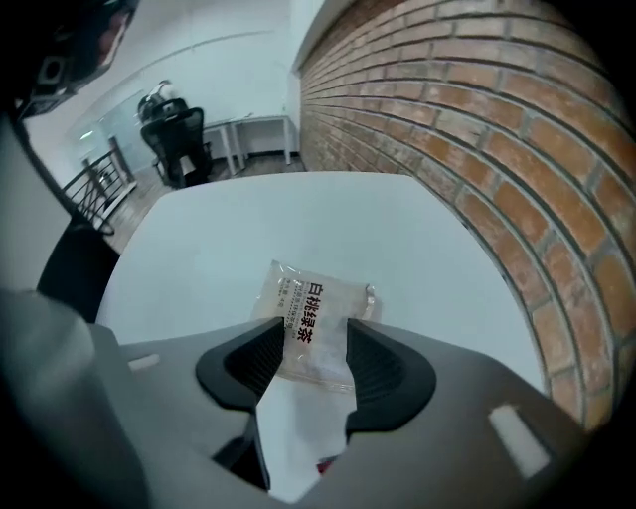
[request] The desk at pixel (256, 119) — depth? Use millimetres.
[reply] 1478
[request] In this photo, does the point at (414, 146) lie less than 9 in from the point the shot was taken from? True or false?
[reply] False
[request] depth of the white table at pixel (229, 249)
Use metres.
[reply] 0.153
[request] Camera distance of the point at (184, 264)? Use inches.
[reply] 5.3
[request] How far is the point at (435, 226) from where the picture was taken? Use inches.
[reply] 7.7
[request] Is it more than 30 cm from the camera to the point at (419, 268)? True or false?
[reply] False
